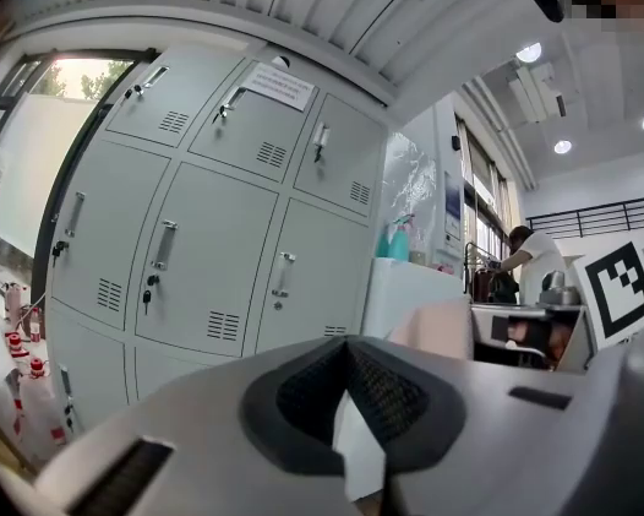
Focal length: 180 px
From where this photo was taken, how far away is the spot at pixel (178, 292)? [cm] Round it.
Answer:
37 cm
From the camera, how far is the lockers @ (197, 254)? [cm] Round it.
Answer:
39 cm
The spot at pixel (261, 162) from the lockers @ (197, 254), distance? [cm] Round it.
Answer:
28 cm
Please tell me the depth of the spot at pixel (345, 310) as seen from the camera. [cm] Round it.
Answer:
52 cm
Tell me the distance from the viewpoint to the spot at pixel (336, 188). [cm] Round it.
Answer:
54 cm
